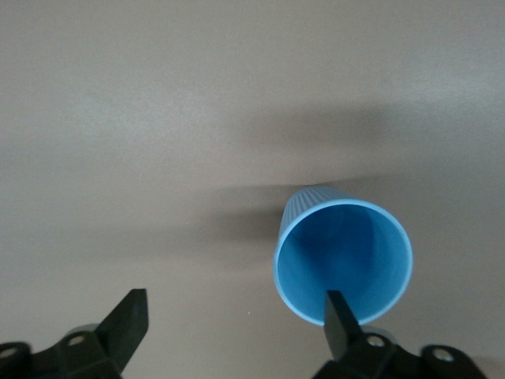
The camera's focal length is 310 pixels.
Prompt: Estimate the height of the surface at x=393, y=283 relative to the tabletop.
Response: 0.098 meters

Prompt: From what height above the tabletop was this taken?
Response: 0.268 meters

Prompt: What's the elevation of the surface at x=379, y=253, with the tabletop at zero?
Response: 0.069 meters

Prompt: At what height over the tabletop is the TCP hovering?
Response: 0.122 meters

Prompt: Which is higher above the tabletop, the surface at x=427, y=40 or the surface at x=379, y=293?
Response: The surface at x=379, y=293

